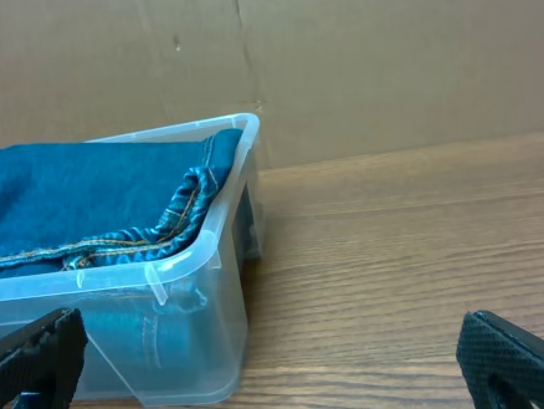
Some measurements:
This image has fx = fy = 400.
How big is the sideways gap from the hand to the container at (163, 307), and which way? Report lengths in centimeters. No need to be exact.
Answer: left 6
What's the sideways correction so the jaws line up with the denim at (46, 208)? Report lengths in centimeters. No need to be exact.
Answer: left 20
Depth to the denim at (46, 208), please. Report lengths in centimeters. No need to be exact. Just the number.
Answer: 35
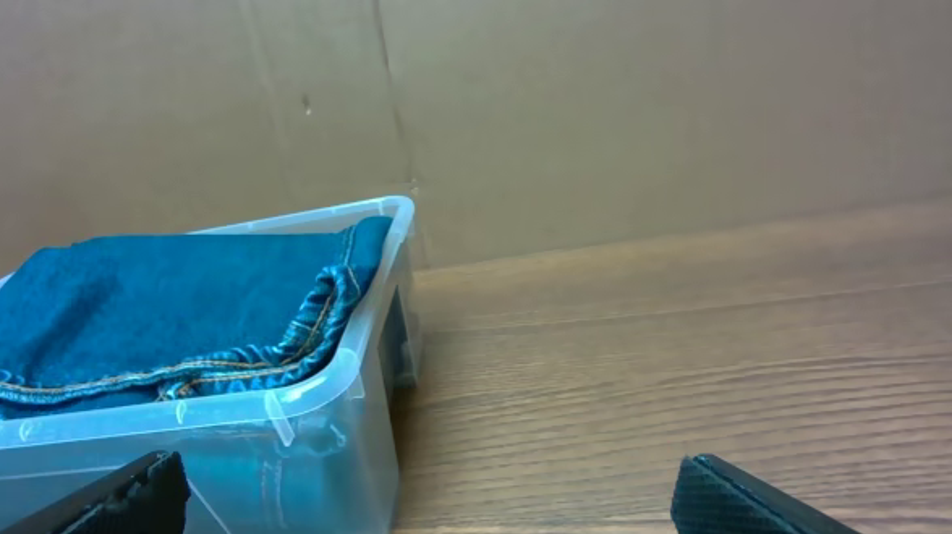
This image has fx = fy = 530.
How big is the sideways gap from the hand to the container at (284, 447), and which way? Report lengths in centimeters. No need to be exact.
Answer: left 7
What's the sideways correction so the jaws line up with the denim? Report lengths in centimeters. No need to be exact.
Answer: left 20
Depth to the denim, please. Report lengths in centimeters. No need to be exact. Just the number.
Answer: 35
